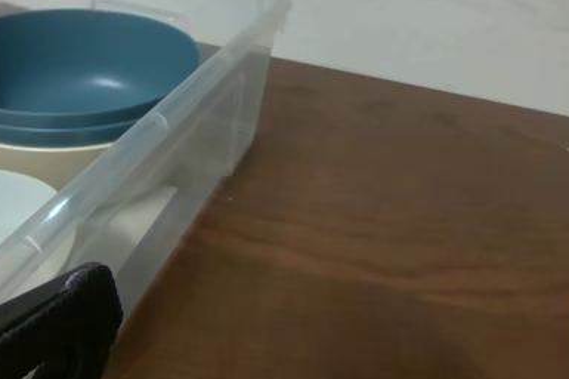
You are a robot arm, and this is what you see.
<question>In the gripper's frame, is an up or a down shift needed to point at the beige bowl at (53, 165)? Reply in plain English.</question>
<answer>In the tool frame, the vertical direction toward the beige bowl at (53, 165) is down.</answer>
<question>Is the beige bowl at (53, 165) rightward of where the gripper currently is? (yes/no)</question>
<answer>No.</answer>
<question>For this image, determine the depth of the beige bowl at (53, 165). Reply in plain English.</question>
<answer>The camera is separated from the beige bowl at (53, 165) by 27.3 centimeters.</answer>
